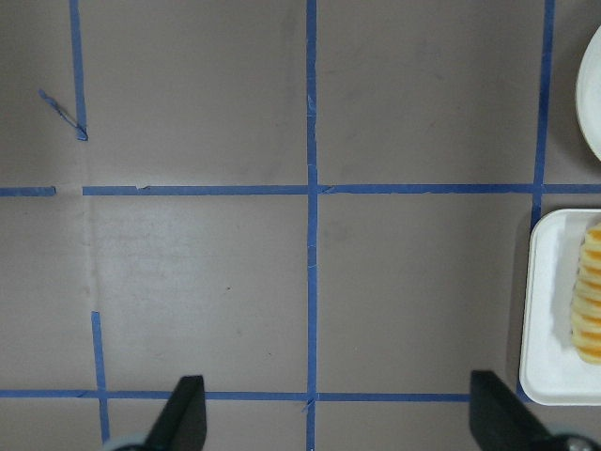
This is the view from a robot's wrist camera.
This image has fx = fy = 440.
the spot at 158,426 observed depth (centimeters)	11
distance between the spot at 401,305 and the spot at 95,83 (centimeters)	40
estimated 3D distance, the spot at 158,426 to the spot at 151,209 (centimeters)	39
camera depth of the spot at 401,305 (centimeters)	48
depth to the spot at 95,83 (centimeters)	45
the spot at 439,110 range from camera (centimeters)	45
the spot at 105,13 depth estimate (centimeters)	44
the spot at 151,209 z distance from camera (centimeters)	47
